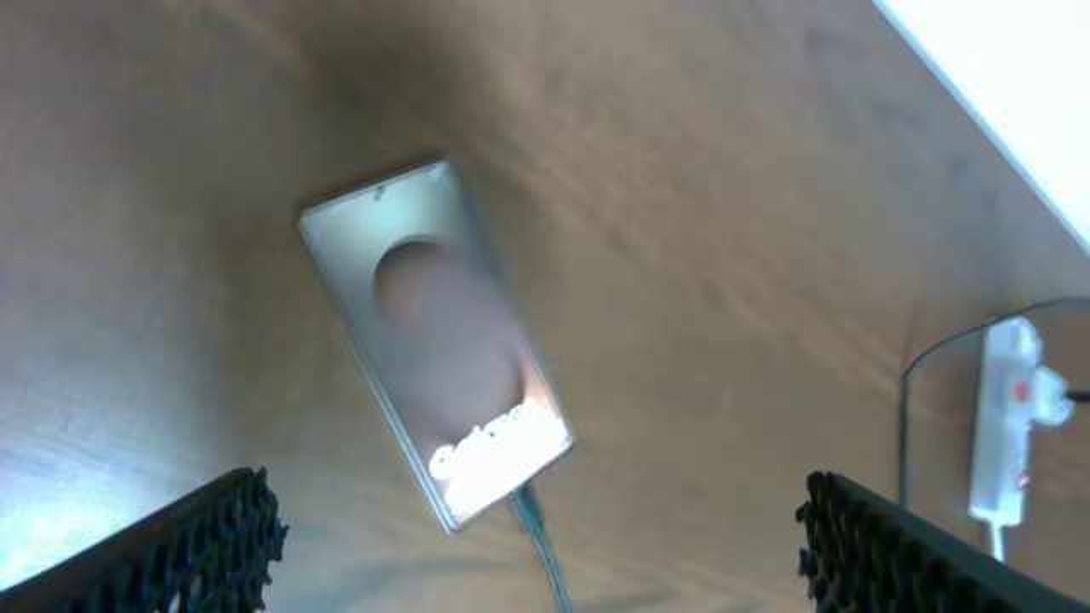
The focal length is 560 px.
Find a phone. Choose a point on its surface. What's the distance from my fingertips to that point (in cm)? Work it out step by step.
Where the fingertips would meet: at (544, 503), depth ~ 9.5 cm
Phone: at (395, 240), depth ~ 25.2 cm
Forward = object depth - fingertip depth = 25.2 - 9.5 = 15.7 cm
Right of the fingertips ~ -6.9 cm
Down from the fingertips ~ -6.4 cm
Distance = sqrt(forward**2 + right**2 + down**2) = sqrt(15.7**2 + (-6.9)**2 + (-6.4)**2) = 18.3 cm
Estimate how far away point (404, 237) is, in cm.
25.5
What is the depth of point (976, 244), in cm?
58.9
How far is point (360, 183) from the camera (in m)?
0.255
